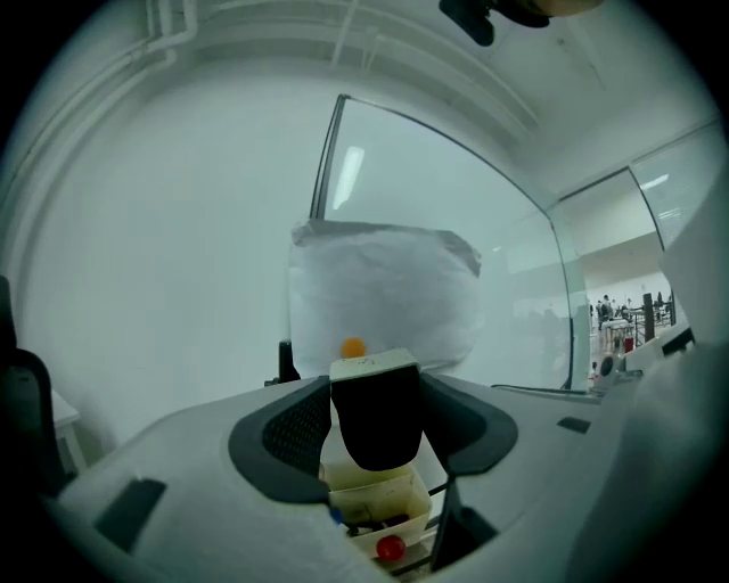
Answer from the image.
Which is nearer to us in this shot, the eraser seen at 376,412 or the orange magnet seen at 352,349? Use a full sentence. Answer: Comparing the eraser seen at 376,412 with the orange magnet seen at 352,349, the nearer to the camera is the eraser.
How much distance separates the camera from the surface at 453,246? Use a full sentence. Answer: The z-distance from the camera to the surface at 453,246 is 26.2 centimetres.
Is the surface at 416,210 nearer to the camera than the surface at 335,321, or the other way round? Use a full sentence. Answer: Depth-wise, of the surface at 335,321 and the surface at 416,210, the nearer is the surface at 335,321.
